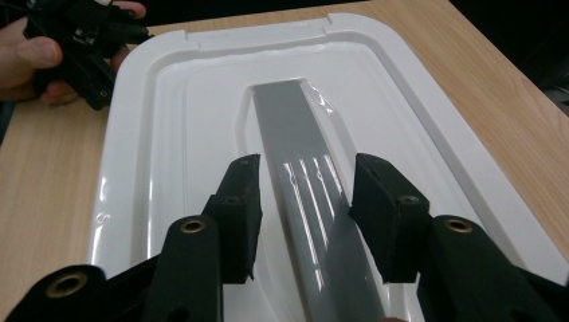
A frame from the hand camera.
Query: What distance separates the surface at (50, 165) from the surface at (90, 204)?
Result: Looks like 6.6 centimeters.
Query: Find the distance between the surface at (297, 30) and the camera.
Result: Maybe 18.8 centimeters.
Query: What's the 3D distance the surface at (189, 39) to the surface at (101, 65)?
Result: I get 13.5 centimeters.
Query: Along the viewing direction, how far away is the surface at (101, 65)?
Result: Approximately 26.0 centimeters.
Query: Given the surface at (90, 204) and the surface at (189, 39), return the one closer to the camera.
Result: Going with the surface at (189, 39).
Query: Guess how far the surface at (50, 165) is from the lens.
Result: That's 27.7 centimeters.
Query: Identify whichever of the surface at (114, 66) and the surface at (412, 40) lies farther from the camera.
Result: The surface at (412, 40) is the more distant one.
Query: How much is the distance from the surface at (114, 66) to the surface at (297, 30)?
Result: Roughly 21.5 centimeters in a straight line.
